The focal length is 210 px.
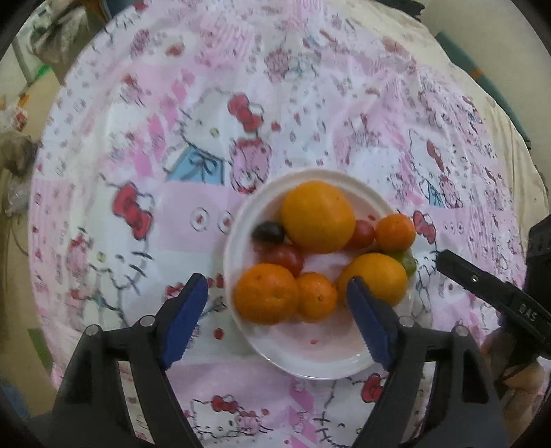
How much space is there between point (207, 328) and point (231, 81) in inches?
11.00

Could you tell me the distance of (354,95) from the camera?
286mm

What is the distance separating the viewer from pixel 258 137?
0.688ft

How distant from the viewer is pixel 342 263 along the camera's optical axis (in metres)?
0.205

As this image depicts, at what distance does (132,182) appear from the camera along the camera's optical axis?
0.492 feet

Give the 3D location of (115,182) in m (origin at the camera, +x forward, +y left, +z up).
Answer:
(0.140, 0.132, 0.034)

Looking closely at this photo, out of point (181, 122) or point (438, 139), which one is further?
point (438, 139)

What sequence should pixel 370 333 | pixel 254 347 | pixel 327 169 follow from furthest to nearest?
1. pixel 327 169
2. pixel 254 347
3. pixel 370 333

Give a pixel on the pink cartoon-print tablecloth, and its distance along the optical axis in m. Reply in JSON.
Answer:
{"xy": [143, 113], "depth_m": 0.171}

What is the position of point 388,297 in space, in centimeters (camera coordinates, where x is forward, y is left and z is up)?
(15.1, -9.2, -6.0)

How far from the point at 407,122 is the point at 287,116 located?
9.28 inches

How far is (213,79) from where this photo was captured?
0.731ft

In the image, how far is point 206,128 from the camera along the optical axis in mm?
195

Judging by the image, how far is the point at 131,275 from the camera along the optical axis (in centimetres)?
13.2

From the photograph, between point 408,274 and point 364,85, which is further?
point 364,85

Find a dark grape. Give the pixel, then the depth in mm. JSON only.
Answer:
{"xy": [268, 232], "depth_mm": 173}

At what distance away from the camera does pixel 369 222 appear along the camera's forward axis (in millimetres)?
219

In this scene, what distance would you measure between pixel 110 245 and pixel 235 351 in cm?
13.3

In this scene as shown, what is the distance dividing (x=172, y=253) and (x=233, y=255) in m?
0.051
